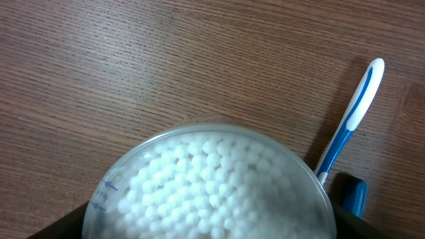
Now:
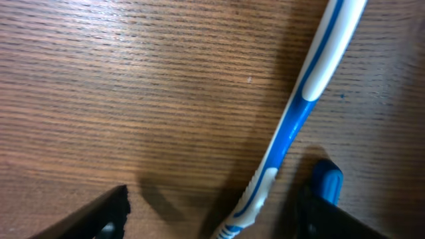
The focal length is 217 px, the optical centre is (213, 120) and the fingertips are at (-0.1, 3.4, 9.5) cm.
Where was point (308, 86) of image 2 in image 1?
[349, 123]
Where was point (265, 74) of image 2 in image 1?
[322, 114]
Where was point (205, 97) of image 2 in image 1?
[286, 122]
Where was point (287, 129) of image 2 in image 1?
[335, 146]
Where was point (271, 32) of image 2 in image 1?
[328, 92]
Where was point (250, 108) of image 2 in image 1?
[310, 133]
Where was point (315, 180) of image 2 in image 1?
[348, 189]
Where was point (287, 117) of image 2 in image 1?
[335, 139]
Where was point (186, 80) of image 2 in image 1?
[277, 110]
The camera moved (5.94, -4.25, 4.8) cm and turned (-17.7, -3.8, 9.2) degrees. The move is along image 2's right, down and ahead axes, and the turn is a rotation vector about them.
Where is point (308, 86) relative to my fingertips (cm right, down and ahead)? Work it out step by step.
In image 1: (349, 123)
Lens distortion: small
With the camera's turn undone = (349, 123) rotated by (17.7, 3.8, -9.2) degrees = (372, 27)
Parallax in x = 372 − 308 = 64 px
Pixels from centre = 372 − 213 = 159 px
Depth = (focal length × move right − pixels from centre × move ahead) ÷ parallax = (217 × 5.94 − 159 × 4.8) ÷ 64 = (1288.98 − 763.2) ÷ 64 = 525.78 ÷ 64 = 8.2 cm
Right of the camera = (x − centre x) × depth ÷ focal length = (308 − 213) × 8.2 ÷ 217 = 3.6 cm
Down from the camera = (y − centre y) × depth ÷ focal length = (86 − 120) × 8.2 ÷ 217 = -1.3 cm
From the fingertips = (right, down, depth) − fingertips = (3.6, -1.3, 8.2) − (-0.1, 3.4, 9.5) = (3.7, -4.7, -1.3) cm
If I closed now, would that point be between the fingertips? no
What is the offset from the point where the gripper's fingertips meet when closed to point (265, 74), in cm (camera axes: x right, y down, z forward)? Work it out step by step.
In image 1: (322, 114)
Lens distortion: small
With the camera's turn undone = (322, 114) rotated by (17.7, 3.8, -9.2) degrees = (341, 21)
Parallax in x = 341 − 265 = 76 px
Pixels from centre = 341 − 213 = 128 px
Depth = (focal length × move right − pixels from centre × move ahead) ÷ parallax = (217 × 5.94 − 128 × 4.8) ÷ 76 = (1288.98 − 614.4) ÷ 76 = 674.58 ÷ 76 = 8.9 cm
Right of the camera = (x − centre x) × depth ÷ focal length = (265 − 213) × 8.9 ÷ 217 = 2.1 cm
Down from the camera = (y − centre y) × depth ÷ focal length = (74 − 120) × 8.9 ÷ 217 = -1.9 cm
From the fingertips = (right, down, depth) − fingertips = (2.1, -1.9, 8.9) − (-0.1, 3.4, 9.5) = (2.2, -5.3, -0.6) cm
If I closed now, would that point be between the fingertips? no
